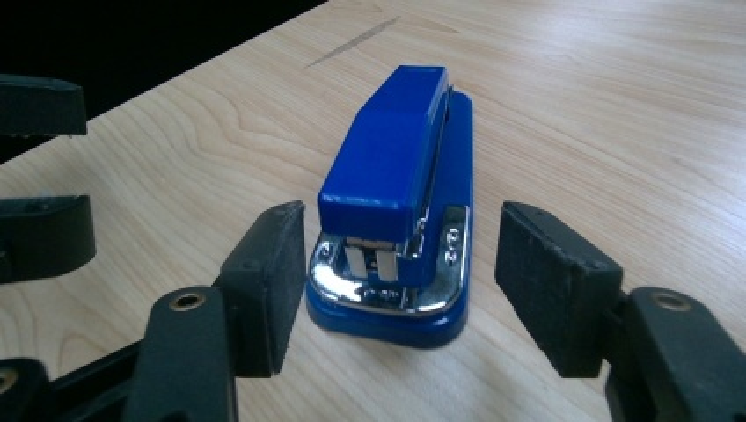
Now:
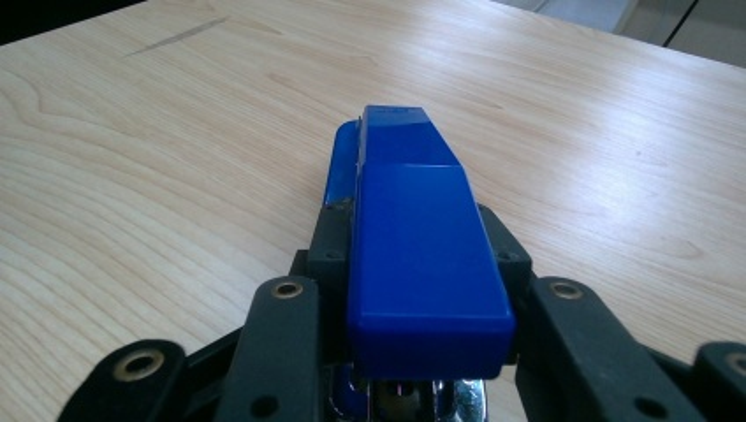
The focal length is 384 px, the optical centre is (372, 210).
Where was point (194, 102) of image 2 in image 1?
hidden
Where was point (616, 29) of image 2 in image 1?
out of view
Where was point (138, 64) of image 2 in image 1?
[319, 74]
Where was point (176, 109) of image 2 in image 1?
hidden
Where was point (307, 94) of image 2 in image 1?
[502, 103]
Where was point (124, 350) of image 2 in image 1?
on the gripper
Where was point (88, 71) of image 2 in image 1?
[275, 84]
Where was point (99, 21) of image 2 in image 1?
[277, 33]
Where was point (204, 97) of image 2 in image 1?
hidden
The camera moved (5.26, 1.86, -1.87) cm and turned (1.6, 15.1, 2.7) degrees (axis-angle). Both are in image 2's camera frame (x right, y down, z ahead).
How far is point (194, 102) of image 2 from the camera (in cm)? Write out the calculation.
In image 1: hidden, so can't triangulate
Estimated depth ≈ 22.5 cm
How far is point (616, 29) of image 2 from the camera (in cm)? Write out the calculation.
In image 1: out of view, so can't triangulate
Estimated depth ≈ 121.4 cm
